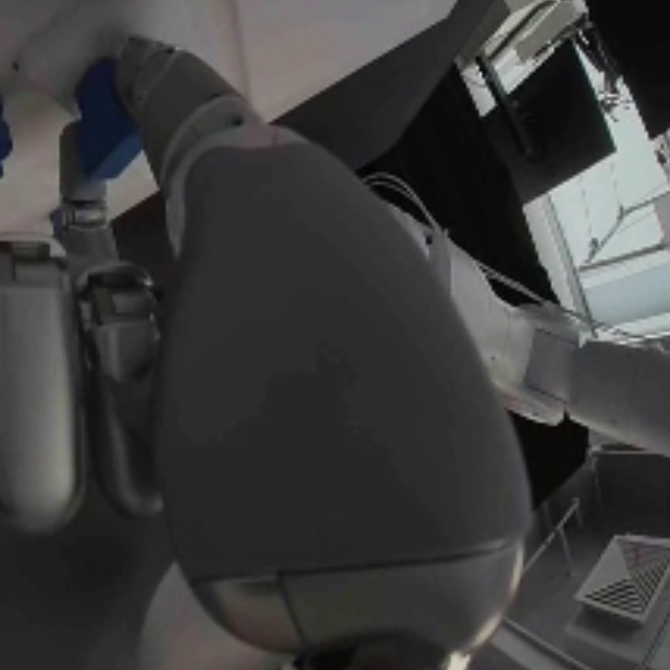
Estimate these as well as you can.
So how far away from us is the point at (261, 23) in this picture (millimetres)? Return JSON.
=> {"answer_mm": 135}
How much distance lies between the point at (367, 39) and the point at (455, 117), point to point (millimetres)? Return JSON.
=> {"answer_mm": 1434}
i need the depth for the point at (524, 330)
Answer in millimetres. Return JSON.
=> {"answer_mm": 530}
Which is farther away in this picture, the point at (455, 117) or the point at (367, 39)? Return JSON.
=> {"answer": "point at (455, 117)"}
How far does the point at (489, 195) lie from the point of view of this shot (millimetres)? Return JSON.
=> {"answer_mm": 1511}
Measure how far the point at (489, 195) and the point at (261, 23) are from each other. Answer in millimetres. Return JSON.
=> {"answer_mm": 1529}
Depth to the point at (367, 17), please. Answer in millimetres. Return JSON.
=> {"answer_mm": 185}
Say the depth of the point at (95, 104). Answer in millimetres. Return JSON.
=> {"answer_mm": 100}
